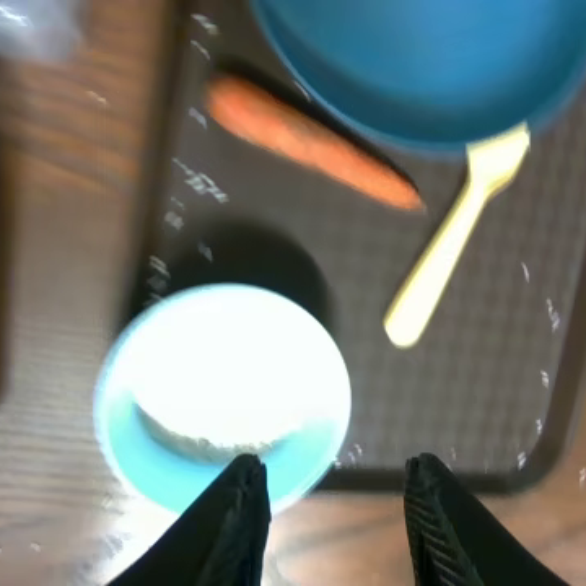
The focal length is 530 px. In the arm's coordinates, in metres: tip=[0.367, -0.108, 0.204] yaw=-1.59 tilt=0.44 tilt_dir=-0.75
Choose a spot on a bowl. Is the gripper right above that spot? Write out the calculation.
Bowl: at (227, 336)
Where the gripper would land: (219, 314)
Error right in the image ≈ 0.005 m
Error up in the image ≈ -0.015 m
Image right, in the arm's axes = (cos(yaw), sin(yaw)) = (cos(-1.59), sin(-1.59)) = (-0.019, -1.000)
Image up, in the arm's axes = (-sin(yaw), cos(yaw)) = (1.000, -0.019)
Move = error right × image right + error up × image up = 0.005 × (-0.019, -1.000) + (-0.015) × (1.000, -0.019) = (-0.015, -0.005) m
New position = tip + move = (0.367, -0.108) + (-0.015, -0.005) = (0.352, -0.113) m
Distance to move = √((-0.015)² + (-0.005)²) = 0.016 m
Lined up (within 0.02 m)? 0.016 < 0.02, so yes
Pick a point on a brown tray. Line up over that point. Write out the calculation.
Brown tray: at (466, 397)
Where the gripper would land: (219, 314)
Error right in the image ≈ 0.161 m
Error up in the image ≈ -0.067 m
Image right, in the arm's axes = (cos(yaw), sin(yaw)) = (cos(-1.59), sin(-1.59)) = (-0.019, -1.000)
Image up, in the arm's axes = (-sin(yaw), cos(yaw)) = (1.000, -0.019)
Move = error right × image right + error up × image up = 0.161 × (-0.019, -1.000) + (-0.067) × (1.000, -0.019) = (-0.070, -0.160) m
New position = tip + move = (0.367, -0.108) + (-0.070, -0.160) = (0.297, -0.268) m
Distance to move = √((-0.070)² + (-0.160)²) = 0.175 m
Lined up already (within 0.02 m)? 0.175 ≥ 0.02, so no
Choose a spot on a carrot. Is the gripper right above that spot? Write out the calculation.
Carrot: at (249, 113)
Where the gripper would land: (219, 314)
Error right in the image ≈ 0.016 m
Error up in the image ≈ 0.099 m
Image right, in the arm's axes = (cos(yaw), sin(yaw)) = (cos(-1.59), sin(-1.59)) = (-0.019, -1.000)
Image up, in the arm's axes = (-sin(yaw), cos(yaw)) = (1.000, -0.019)
Move = error right × image right + error up × image up = 0.016 × (-0.019, -1.000) + 0.099 × (1.000, -0.019) = (0.099, -0.018) m
New position = tip + move = (0.367, -0.108) + (0.099, -0.018) = (0.466, -0.126) m
Distance to move = √(0.099² + (-0.018)²) = 0.101 m
Lined up (within 0.02 m)? 0.101 ≥ 0.02, so no
